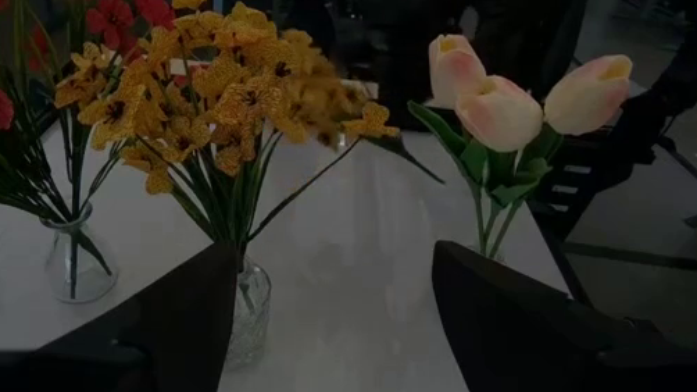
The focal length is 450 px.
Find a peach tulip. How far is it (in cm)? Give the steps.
Location: (590, 92)
Opposite edges: (571, 72), (610, 115)
Size in pixels = √((610 − 571)² + (115 − 72)²) = 58 px
Real size ≈ 2.9 cm
Distance from the camera = focal length × real size / size in pixels = 450 × 2.9 / 58 = 22.5 cm
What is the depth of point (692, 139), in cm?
282.3
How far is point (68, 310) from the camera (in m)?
0.440
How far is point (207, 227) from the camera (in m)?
0.291
